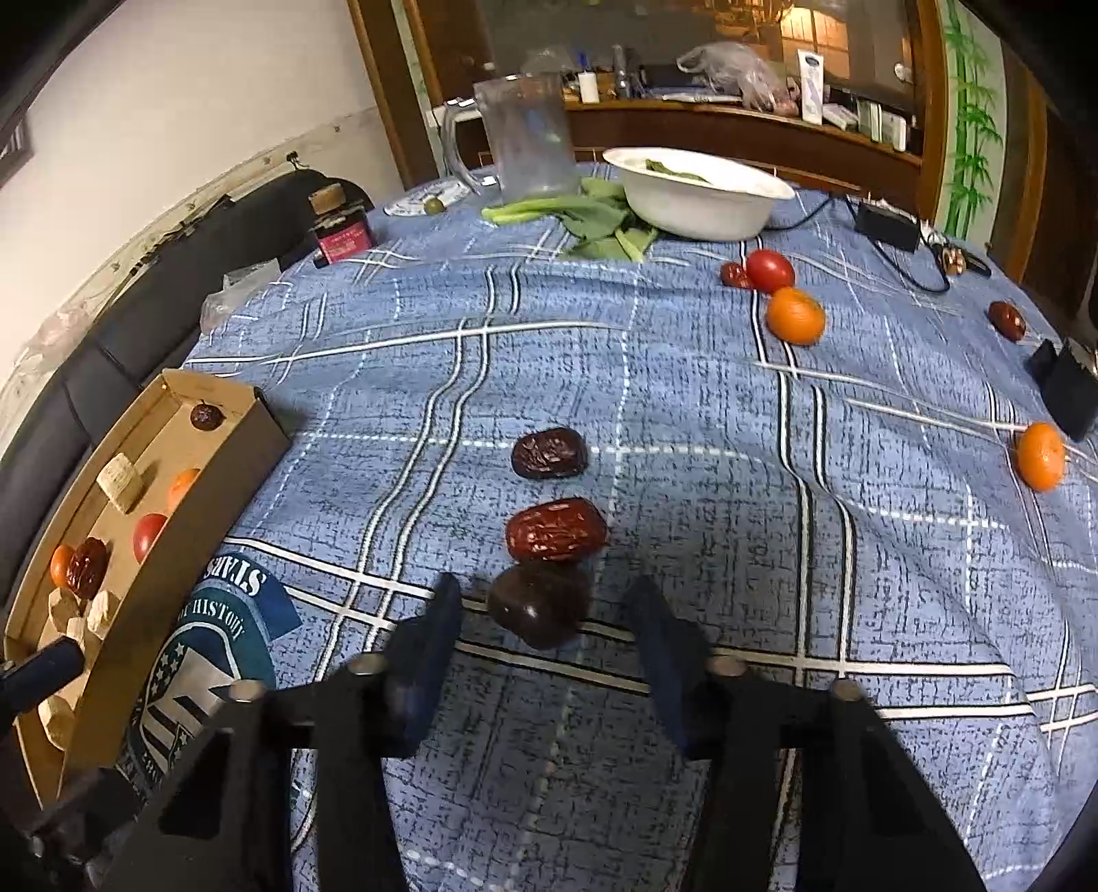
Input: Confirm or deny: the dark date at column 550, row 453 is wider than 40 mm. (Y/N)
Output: N
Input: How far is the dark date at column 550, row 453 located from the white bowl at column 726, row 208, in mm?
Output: Estimated: 225 mm.
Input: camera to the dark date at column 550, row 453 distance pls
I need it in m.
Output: The depth is 0.149 m.
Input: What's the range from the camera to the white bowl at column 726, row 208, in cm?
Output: I'd say 22.6 cm.
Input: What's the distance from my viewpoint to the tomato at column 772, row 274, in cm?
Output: Roughly 20.0 cm from the viewpoint.
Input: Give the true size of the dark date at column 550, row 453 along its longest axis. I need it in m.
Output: 0.027 m, roughly.
